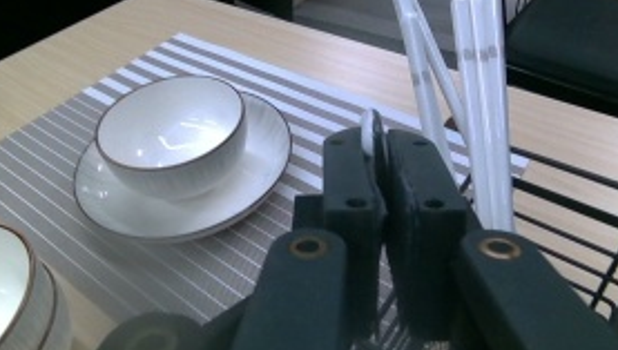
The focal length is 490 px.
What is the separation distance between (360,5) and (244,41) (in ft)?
5.209

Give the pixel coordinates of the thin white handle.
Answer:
[371,134]

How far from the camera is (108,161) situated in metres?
0.351

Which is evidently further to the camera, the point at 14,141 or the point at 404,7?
the point at 14,141

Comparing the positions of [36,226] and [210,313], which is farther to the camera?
[36,226]

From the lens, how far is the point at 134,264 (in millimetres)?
377

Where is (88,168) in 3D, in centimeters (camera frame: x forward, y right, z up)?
(41.9, -18.6, 0.6)

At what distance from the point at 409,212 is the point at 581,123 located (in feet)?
1.439

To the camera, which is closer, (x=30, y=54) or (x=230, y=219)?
(x=230, y=219)

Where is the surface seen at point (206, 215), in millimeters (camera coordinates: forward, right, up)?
(393, -81, -31)

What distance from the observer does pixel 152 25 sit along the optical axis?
65.0 centimetres

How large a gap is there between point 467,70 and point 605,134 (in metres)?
0.287

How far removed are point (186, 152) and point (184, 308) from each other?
0.119 metres

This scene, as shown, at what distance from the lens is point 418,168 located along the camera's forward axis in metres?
0.089

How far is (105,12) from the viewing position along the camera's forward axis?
69.1 cm

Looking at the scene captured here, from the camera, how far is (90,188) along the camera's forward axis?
406 millimetres

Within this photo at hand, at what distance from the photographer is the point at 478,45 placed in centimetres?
21.9

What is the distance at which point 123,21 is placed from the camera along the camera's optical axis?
66.7 centimetres
